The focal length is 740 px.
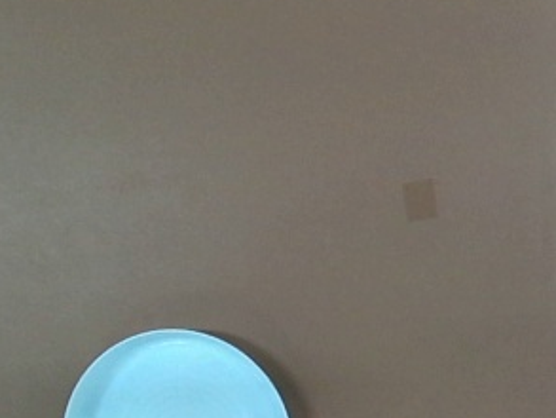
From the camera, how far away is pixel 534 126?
54.7cm

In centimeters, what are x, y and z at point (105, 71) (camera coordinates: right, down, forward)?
(-13.2, -10.5, 63.2)

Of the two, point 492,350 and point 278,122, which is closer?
point 492,350

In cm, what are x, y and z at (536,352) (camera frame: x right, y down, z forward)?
(19.6, 10.8, 53.2)

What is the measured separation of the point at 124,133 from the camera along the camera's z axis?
2.050ft

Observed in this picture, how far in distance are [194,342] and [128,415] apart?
0.266ft

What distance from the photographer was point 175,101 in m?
0.616

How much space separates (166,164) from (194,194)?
0.108 feet

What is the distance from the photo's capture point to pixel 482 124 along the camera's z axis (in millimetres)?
556

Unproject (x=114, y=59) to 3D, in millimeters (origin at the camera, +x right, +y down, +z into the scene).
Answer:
(-124, -114, 631)

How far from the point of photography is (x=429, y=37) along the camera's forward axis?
1.876ft

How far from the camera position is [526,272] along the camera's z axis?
53.9 centimetres

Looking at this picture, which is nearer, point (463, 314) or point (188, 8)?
point (463, 314)

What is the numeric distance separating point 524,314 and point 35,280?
0.393m

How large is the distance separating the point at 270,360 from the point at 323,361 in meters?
0.042

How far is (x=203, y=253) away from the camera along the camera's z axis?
60.1 cm

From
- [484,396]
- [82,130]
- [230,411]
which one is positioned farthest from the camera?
[82,130]

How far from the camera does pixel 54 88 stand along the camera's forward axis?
64.2cm

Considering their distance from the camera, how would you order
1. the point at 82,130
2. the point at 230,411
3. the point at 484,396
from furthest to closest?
the point at 82,130 → the point at 230,411 → the point at 484,396

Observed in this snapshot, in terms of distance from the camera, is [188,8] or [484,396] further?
[188,8]

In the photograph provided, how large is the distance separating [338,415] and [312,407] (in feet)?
0.072

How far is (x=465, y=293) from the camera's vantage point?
54.9 centimetres

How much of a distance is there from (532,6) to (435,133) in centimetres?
11.9
